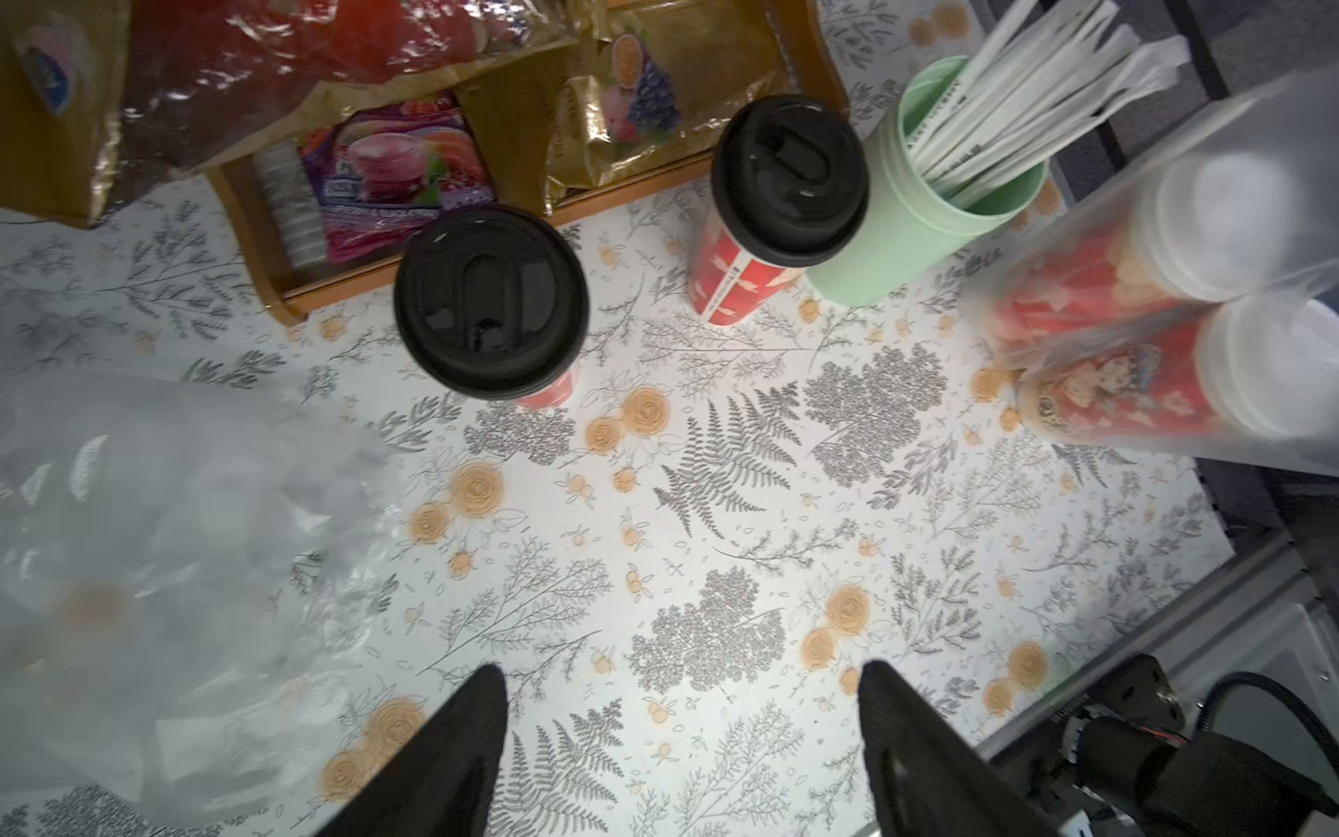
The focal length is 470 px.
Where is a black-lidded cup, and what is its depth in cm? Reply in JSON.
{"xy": [490, 280], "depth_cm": 21.0}
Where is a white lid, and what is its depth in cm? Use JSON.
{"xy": [1215, 216], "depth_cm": 28.2}
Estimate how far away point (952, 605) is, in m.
0.423
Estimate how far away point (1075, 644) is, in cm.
43.8
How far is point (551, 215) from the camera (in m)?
0.361
